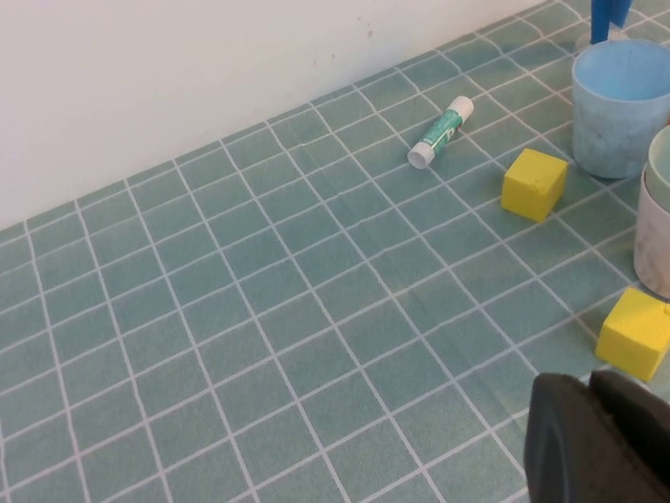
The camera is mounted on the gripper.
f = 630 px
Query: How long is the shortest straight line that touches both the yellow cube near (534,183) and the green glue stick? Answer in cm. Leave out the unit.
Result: 7.3
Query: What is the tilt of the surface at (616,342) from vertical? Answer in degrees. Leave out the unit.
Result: 0
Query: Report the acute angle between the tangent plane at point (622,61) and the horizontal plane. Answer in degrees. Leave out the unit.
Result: 62
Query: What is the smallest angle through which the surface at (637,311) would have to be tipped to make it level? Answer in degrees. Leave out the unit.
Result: 1
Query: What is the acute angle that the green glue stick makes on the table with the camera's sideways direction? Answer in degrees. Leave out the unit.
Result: 50
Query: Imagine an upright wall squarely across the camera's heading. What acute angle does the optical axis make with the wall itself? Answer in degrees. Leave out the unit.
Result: 42
